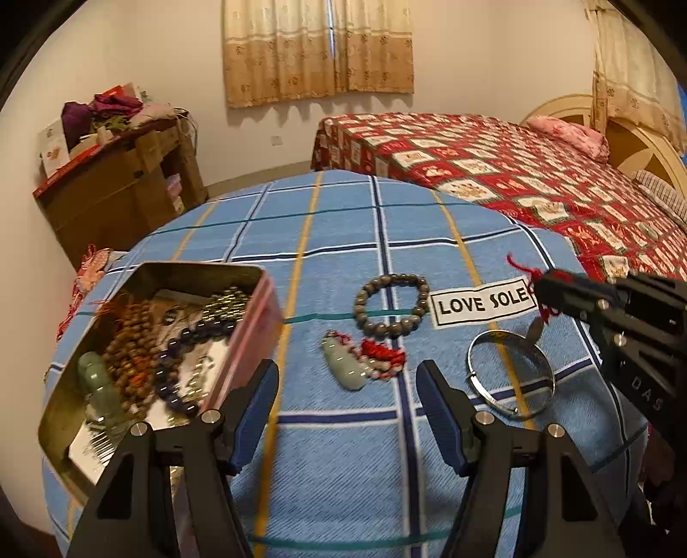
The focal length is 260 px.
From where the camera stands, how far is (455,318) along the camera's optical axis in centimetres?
18.5

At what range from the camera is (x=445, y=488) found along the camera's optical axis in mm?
104

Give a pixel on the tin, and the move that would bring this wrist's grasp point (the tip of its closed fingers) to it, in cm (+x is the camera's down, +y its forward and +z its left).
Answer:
(258, 326), offset (-1.6, 2.3, 5.3)

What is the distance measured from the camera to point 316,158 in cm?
128.2

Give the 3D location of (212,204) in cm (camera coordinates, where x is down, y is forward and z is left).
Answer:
(-13.7, 34.5, 20.2)

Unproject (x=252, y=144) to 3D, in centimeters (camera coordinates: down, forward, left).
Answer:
(-120.7, 175.5, 74.3)

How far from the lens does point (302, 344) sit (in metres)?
0.18

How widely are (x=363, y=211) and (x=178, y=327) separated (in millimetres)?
227

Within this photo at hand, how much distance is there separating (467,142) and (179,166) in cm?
167.2

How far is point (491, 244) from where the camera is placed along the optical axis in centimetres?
22.9

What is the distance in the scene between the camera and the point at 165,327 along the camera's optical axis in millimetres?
192

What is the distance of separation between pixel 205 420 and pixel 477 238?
26.5 centimetres

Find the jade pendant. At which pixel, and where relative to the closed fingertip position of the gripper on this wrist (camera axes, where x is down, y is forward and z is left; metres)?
(348, 365), offset (0.008, 0.030, -0.002)

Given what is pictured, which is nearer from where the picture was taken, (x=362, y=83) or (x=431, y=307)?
(x=431, y=307)

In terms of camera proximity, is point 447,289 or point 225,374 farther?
point 447,289

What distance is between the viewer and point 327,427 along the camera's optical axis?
0.452 ft

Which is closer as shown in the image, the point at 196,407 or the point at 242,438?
the point at 242,438

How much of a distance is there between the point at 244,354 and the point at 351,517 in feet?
0.35

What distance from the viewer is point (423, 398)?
105 mm
